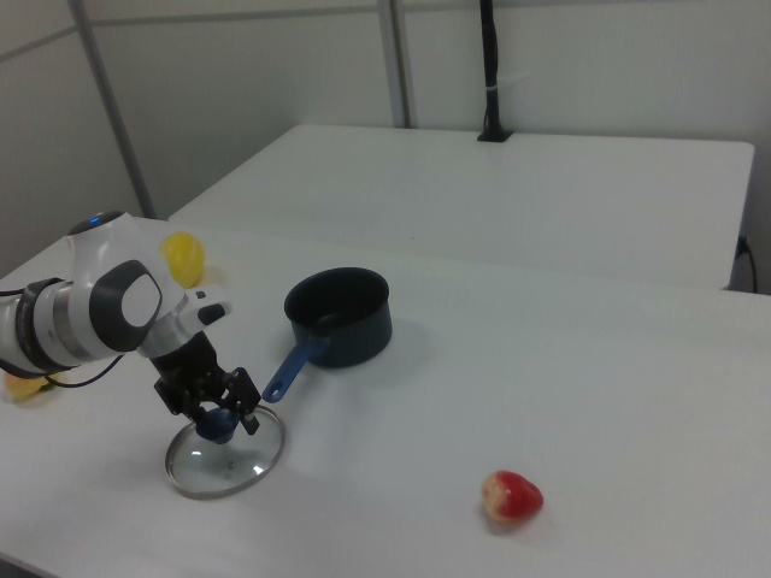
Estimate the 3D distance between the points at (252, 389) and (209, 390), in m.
0.056
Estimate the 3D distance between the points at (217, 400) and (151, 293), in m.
0.202
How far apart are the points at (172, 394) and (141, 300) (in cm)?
24.2
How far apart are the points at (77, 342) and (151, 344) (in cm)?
12.3
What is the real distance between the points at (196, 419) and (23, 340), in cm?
29.2
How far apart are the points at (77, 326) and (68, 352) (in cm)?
3.8
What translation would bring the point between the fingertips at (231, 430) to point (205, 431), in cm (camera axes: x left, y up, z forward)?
3.9, -0.3, 0.6
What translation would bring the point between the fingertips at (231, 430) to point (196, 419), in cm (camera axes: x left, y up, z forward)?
4.7, 1.6, -0.6
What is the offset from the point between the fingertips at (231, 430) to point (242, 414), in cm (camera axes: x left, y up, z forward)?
-2.5, 3.1, -5.2
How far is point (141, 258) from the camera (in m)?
0.847
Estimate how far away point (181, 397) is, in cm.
102.6
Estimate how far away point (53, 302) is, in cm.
77.9
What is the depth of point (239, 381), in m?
0.943
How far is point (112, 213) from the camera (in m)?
0.844
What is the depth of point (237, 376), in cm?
94.3
